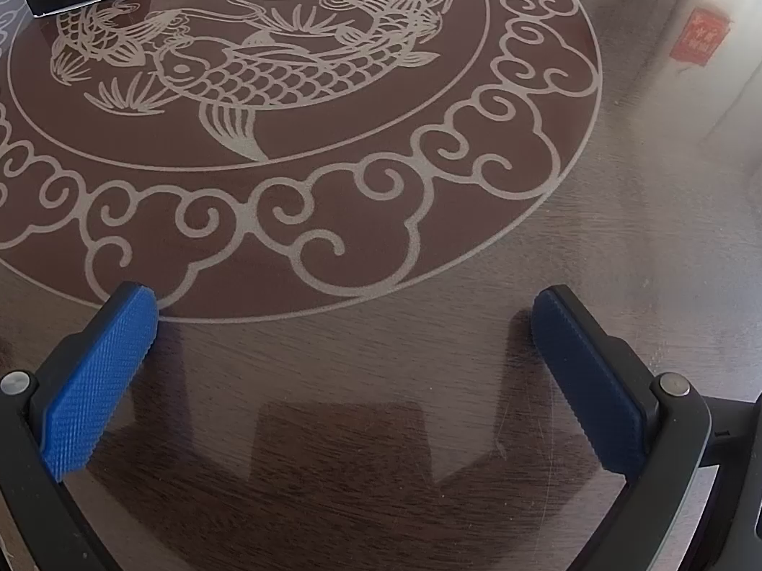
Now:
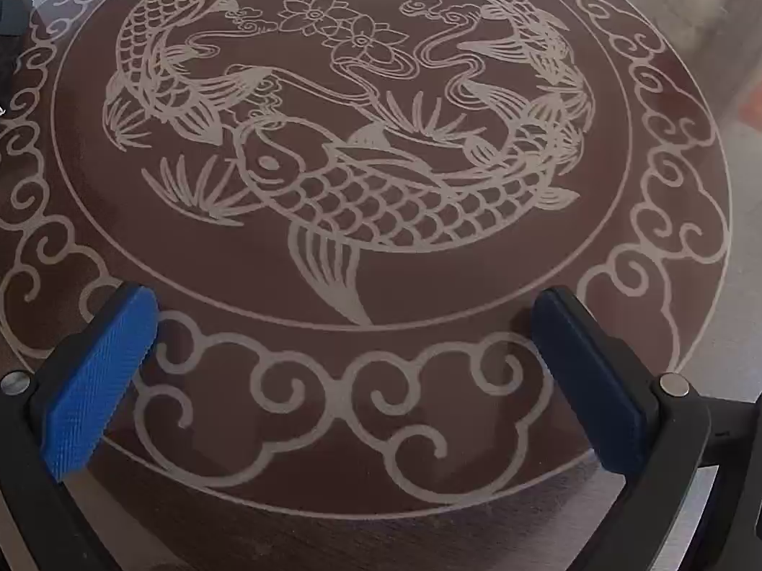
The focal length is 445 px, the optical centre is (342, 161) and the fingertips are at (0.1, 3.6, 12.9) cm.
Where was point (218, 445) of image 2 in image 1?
[153, 275]
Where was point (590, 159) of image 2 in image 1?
[449, 30]
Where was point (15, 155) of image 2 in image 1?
out of view
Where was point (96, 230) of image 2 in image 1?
[50, 142]
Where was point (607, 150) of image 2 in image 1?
[464, 23]
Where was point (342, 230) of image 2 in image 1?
[240, 101]
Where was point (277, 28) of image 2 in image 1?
out of view
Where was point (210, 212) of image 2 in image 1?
[139, 109]
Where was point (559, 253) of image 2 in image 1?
[424, 95]
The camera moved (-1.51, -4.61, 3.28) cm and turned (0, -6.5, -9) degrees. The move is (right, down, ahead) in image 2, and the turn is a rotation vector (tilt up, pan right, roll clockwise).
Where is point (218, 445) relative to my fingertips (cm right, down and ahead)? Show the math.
Match in image 1: (153, 275)
Lens distortion: too large to triangulate
Depth ~ 9.2 cm
Right of the camera ~ -3.1 cm
Down from the camera ~ 7.1 cm
Offset = (right, down, depth) - fingertips = (-3.1, 7.1, 9.2) - (0.1, 3.6, 12.9) = (-3.2, 3.5, -3.7) cm
Between the fingers? no
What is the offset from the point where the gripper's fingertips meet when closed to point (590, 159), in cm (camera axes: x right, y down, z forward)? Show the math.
Match in image 1: (449, 30)
Lens distortion: large, but it has little effect on this depth
Without the rotation = (449, 30) rotated by (0, 6.5, 9) degrees = (524, 48)
Parallax in y = 48 - 159 = -111 px
Pixels from centre = 48 - 161 = -113 px
Depth = (focal length * move down - pixels from centre * move ahead) / parallax = (445 * (-4.61) - (-113) * 3.28) / (-111) = (-2051.45 - (-370.64)) / (-111) = -1680.81 / (-111) = 15.1 cm
Right of the camera ~ 9.5 cm
Down from the camera ~ -0.1 cm
Offset = (right, down, depth) - fingertips = (9.5, -0.1, 15.1) - (0.1, 3.6, 12.9) = (9.4, -3.7, 2.2) cm
Between the fingers? no
